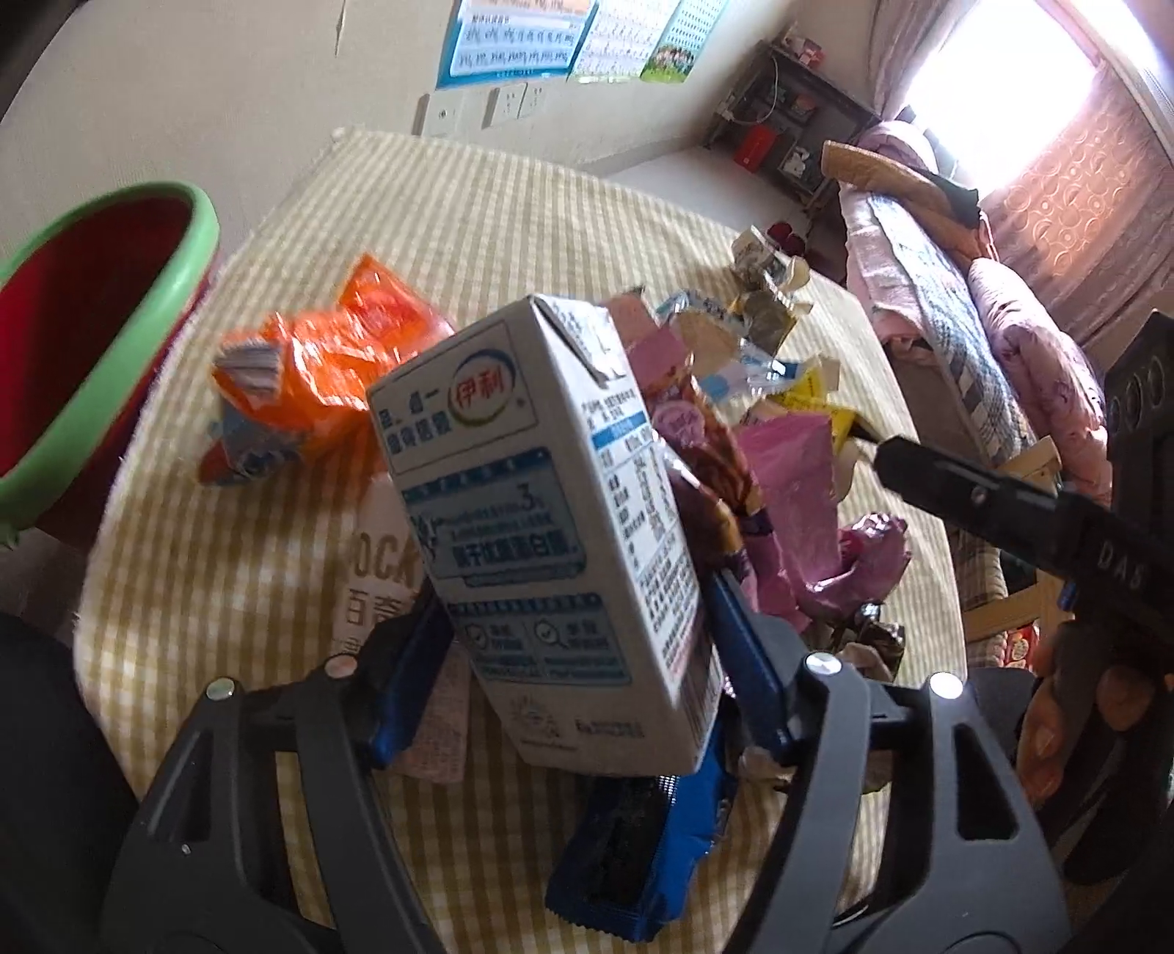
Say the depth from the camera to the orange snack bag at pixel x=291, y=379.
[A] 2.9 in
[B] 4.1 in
[B] 4.1 in
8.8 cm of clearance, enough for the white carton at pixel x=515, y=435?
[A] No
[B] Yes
[B] Yes
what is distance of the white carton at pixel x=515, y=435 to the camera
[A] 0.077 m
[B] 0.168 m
[A] 0.077 m
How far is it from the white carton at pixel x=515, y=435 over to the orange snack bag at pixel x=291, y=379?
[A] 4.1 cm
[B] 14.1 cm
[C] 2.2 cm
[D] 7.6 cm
[D] 7.6 cm
